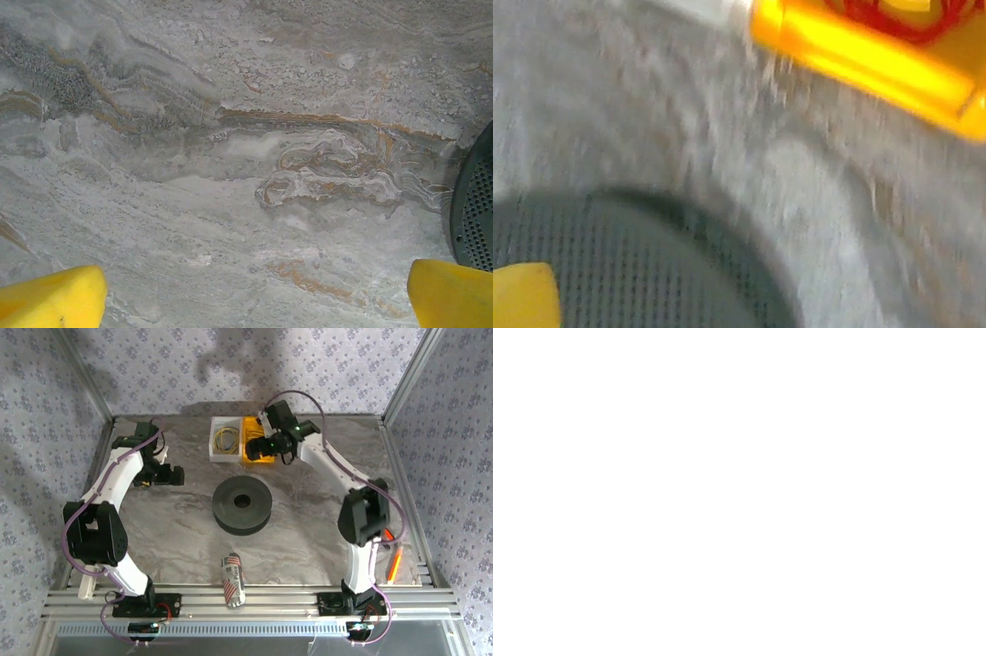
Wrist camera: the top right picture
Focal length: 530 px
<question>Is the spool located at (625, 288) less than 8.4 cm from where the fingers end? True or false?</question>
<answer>False.</answer>
